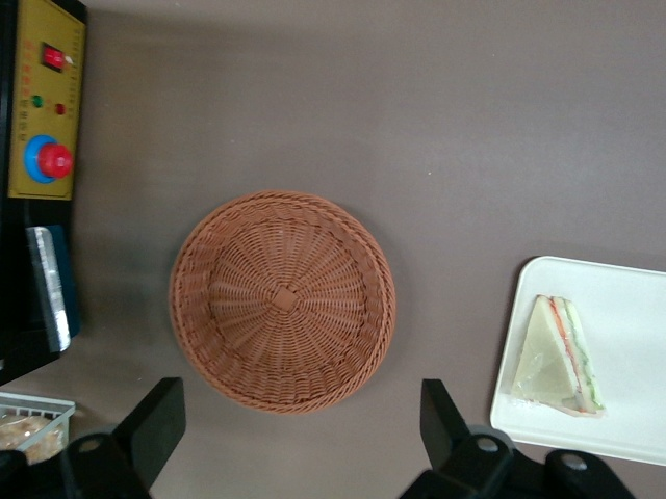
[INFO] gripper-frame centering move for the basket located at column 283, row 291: left 5.8 cm, down 6.4 cm
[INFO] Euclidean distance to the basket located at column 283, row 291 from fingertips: 40.0 cm
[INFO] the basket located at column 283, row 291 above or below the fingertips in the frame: above
